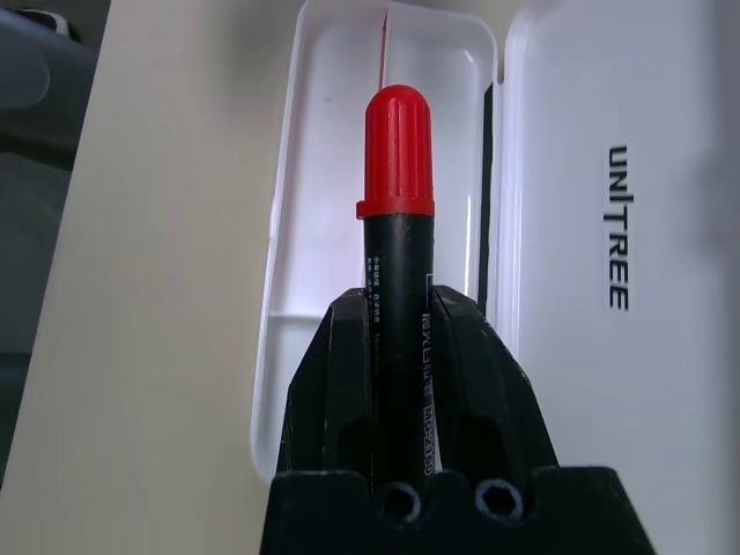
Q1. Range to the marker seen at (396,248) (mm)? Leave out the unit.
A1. 109

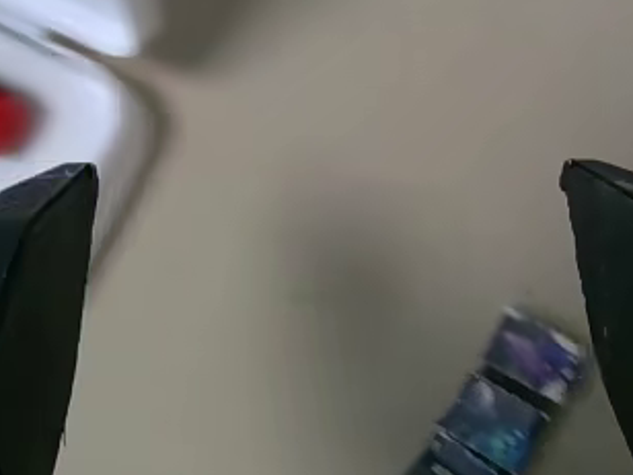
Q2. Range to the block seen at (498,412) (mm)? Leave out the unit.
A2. 163

